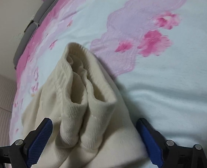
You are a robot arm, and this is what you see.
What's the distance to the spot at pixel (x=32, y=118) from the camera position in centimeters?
Around 20.9 cm
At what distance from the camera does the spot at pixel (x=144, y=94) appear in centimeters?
Around 11.0 cm
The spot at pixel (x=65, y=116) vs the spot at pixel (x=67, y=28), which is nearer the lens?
The spot at pixel (x=65, y=116)
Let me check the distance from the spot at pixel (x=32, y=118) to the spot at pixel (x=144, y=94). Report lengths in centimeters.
Around 23.2 cm
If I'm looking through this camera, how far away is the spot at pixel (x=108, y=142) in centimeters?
Around 8.8 cm
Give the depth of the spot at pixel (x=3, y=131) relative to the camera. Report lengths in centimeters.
Around 103.5 cm
